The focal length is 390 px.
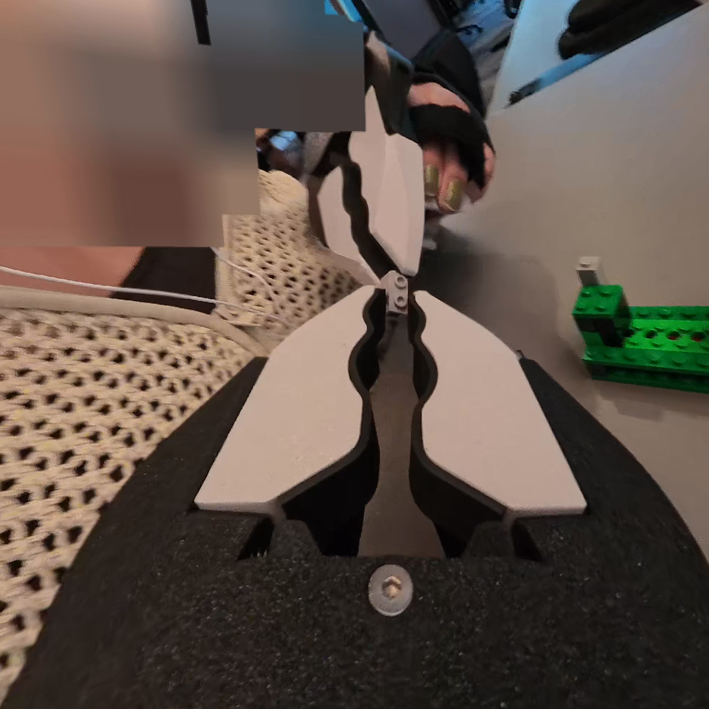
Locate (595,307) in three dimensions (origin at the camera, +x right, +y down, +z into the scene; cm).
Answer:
(10.1, -2.0, 15.0)

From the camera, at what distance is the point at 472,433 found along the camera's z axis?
0.075 m

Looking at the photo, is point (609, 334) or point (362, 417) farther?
point (609, 334)

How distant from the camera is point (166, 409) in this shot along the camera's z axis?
0.593 ft

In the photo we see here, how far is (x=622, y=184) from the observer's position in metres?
0.235

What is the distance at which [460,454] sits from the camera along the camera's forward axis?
0.235ft

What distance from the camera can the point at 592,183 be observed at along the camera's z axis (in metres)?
0.254

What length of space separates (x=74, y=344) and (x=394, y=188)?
14.9 cm

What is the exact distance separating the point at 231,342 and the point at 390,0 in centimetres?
64.3

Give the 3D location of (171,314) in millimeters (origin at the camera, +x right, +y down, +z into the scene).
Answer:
(-87, -21, 197)

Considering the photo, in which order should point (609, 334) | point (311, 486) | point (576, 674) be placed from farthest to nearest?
1. point (609, 334)
2. point (311, 486)
3. point (576, 674)

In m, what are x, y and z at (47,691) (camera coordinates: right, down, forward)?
(-0.034, 0.038, 0.051)

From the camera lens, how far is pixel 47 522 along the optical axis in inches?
5.93

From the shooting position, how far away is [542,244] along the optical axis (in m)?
0.250

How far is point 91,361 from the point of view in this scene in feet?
0.581

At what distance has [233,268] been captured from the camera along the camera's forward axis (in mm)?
228

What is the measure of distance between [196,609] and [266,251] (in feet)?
0.726

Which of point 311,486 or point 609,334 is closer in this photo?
point 311,486

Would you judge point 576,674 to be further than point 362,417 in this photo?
No

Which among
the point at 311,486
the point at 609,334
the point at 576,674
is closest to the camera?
the point at 576,674

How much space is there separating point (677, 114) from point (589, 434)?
31.1 cm

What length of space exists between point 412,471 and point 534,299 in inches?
7.39
